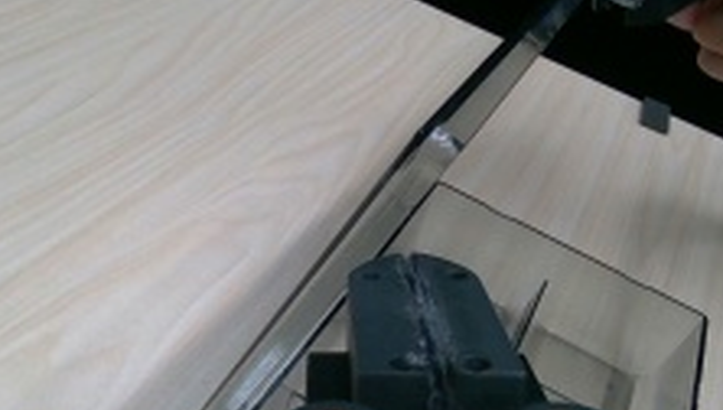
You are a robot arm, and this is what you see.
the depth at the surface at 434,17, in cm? 56.5 centimeters
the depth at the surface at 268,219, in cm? 32.8 centimeters
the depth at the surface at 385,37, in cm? 51.5 centimeters
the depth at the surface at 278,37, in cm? 47.2 centimeters
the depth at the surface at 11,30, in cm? 39.7 centimeters
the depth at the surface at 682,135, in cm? 51.9 centimeters
